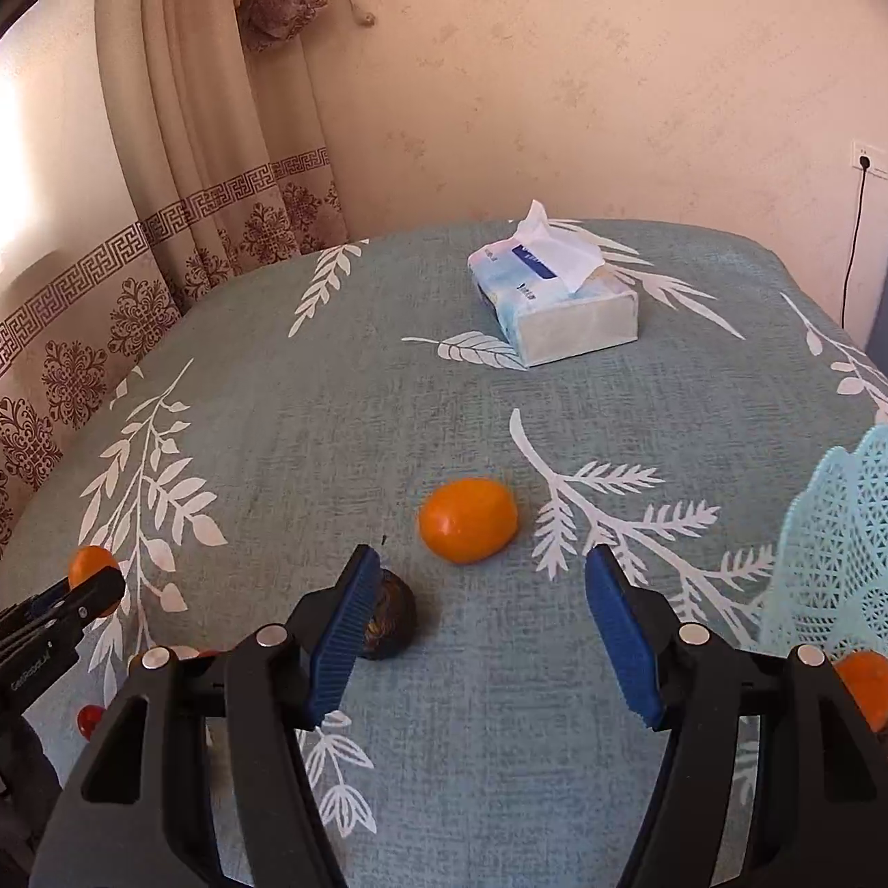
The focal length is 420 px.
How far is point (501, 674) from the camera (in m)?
0.152
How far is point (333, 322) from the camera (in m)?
0.364
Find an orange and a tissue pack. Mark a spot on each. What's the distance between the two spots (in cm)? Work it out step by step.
Orange: pixel (470, 516), depth ≈ 17.6 cm
Tissue pack: pixel (550, 322), depth ≈ 25.7 cm
Gap across the image ≈ 12.0 cm
Depth gap = 25.7 − 17.6 = 8.1 cm
Distance = √(gap across the image² + depth gap²) = √(12.0² + 8.1²) = 14.5 cm
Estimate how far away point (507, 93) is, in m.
0.717
